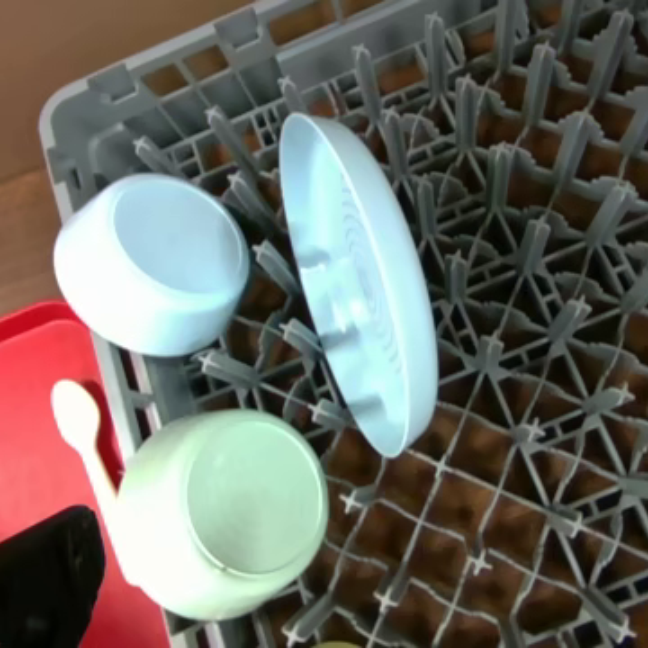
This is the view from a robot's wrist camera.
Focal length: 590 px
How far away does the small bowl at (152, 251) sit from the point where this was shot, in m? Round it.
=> Somewhere near 0.34 m.
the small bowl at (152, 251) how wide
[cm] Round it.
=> 11 cm wide.
